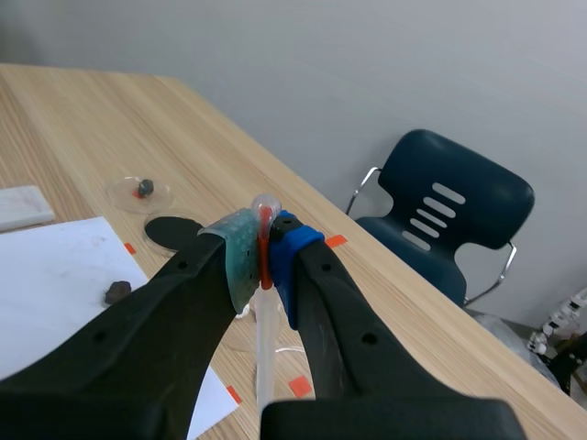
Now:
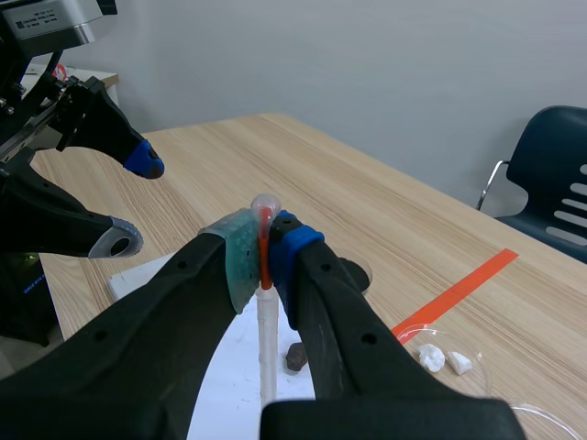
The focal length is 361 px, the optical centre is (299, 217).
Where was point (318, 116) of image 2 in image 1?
[221, 92]
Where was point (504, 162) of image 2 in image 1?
[378, 169]
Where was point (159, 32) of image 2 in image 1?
out of view
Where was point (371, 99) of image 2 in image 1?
[273, 87]
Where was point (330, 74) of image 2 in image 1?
[238, 54]
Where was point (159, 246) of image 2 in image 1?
[1, 180]
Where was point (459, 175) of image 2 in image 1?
[341, 174]
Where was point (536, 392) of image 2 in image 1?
hidden
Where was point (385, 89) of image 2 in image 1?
[287, 80]
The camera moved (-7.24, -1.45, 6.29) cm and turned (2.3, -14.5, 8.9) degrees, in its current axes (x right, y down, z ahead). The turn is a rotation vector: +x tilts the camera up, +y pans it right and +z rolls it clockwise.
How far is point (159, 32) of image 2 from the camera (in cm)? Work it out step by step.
In image 1: out of view, so can't triangulate
Depth: about 109.7 cm
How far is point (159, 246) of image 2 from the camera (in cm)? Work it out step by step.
In image 1: (1, 180)
Lens distortion: too large to triangulate
Depth: about 46.2 cm
